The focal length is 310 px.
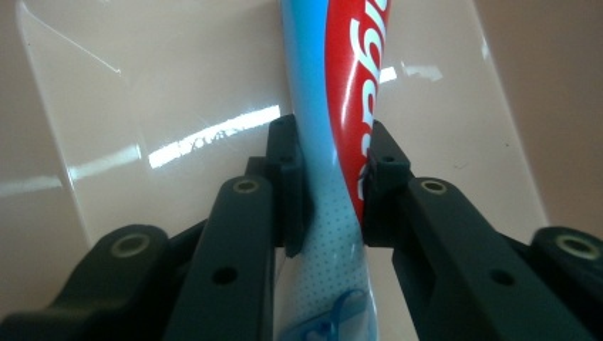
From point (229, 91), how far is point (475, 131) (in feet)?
0.333

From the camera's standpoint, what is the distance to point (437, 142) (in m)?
0.126

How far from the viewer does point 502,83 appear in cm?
12.9

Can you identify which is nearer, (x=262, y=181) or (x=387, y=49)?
(x=262, y=181)

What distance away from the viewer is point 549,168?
124 millimetres

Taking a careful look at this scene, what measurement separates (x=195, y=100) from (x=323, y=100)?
56 mm

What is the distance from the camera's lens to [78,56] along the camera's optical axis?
0.111 m

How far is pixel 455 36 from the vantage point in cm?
12.8

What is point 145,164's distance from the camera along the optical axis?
11.5cm

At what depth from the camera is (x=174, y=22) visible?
11.7 centimetres

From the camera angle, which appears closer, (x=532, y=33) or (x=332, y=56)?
(x=332, y=56)

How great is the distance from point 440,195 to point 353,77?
39 millimetres

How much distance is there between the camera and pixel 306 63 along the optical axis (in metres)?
0.087

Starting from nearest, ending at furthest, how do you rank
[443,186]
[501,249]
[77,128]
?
[501,249] → [443,186] → [77,128]

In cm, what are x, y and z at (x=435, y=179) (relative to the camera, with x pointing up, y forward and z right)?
(-0.2, 8.1, 3.5)

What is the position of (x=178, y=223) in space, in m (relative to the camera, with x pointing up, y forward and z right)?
(-0.020, 0.116, -0.047)

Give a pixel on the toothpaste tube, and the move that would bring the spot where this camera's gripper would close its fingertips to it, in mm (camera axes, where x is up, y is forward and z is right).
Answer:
(334, 107), offset (13, -21, 5)

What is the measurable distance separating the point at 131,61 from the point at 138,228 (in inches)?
3.06
